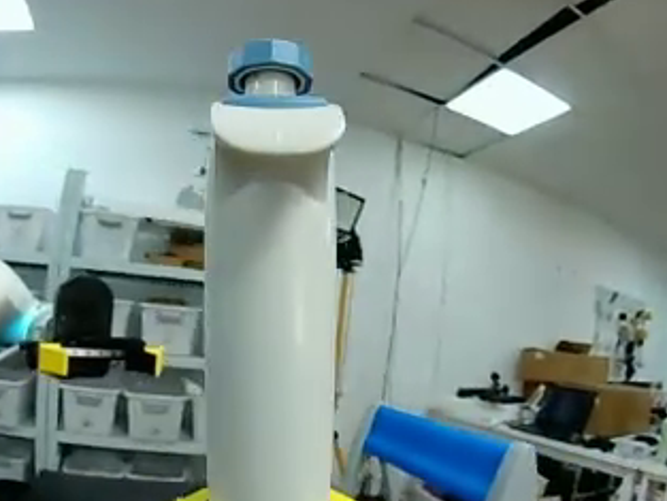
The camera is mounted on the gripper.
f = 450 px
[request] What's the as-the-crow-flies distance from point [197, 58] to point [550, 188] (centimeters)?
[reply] Somewhere around 312.2 cm.
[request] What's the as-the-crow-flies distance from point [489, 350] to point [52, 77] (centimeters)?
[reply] Somewhere around 370.8 cm.
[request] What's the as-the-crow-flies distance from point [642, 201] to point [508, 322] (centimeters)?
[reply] Somewhere around 191.1 cm.
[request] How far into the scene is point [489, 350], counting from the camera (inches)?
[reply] Depth: 130.9 in.
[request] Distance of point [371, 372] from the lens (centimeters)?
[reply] Close to 285.5 cm.
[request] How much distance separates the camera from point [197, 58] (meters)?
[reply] Estimated at 2.406 m.
